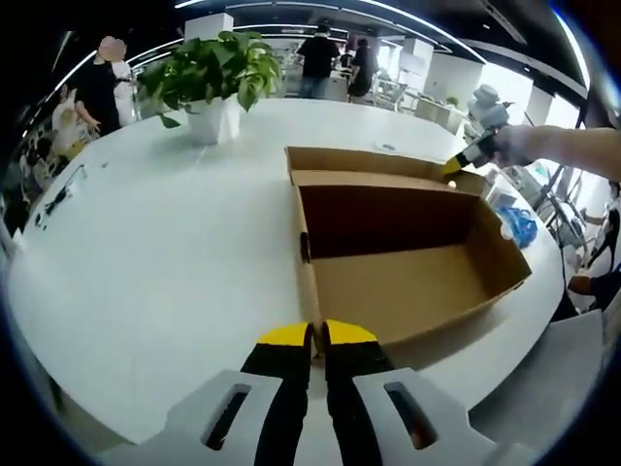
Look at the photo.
the surface at x=286, y=91 depth	246.8 centimeters
camera depth of the surface at x=467, y=293	21.3 centimeters
the surface at x=365, y=194 to the surface at x=180, y=346 straight line	25.4 centimeters
Euclidean the surface at x=286, y=91–the surface at x=467, y=293	315.8 centimeters
